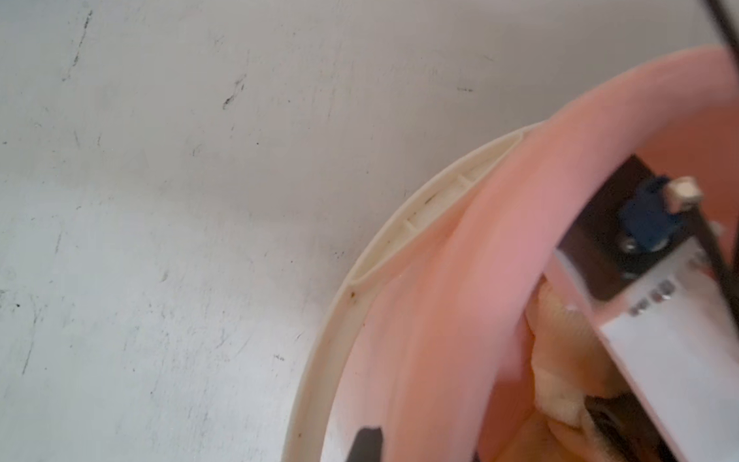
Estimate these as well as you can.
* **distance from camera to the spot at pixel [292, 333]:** 0.271 meters.
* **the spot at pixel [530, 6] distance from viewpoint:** 0.323 meters.
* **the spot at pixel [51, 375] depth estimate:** 0.257 meters.
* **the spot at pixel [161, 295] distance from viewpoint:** 0.267 meters.
